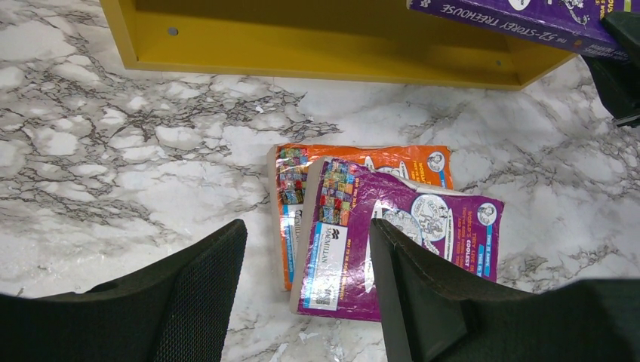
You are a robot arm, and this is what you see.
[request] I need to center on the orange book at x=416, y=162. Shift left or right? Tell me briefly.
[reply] For alignment with the orange book at x=416, y=162, the direction of travel is right.
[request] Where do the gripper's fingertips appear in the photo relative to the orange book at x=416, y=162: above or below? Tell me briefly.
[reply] In the photo, the gripper's fingertips are below the orange book at x=416, y=162.
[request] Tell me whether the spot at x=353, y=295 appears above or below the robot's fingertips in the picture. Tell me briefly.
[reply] The spot at x=353, y=295 appears below the robot's fingertips in the picture.
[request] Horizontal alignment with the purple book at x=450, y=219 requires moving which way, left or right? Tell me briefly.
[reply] Compared with the jaws, the purple book at x=450, y=219 is off to the right.
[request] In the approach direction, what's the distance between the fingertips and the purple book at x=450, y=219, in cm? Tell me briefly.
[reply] To be level with the purple book at x=450, y=219, the gripper must still advance 9.2cm.
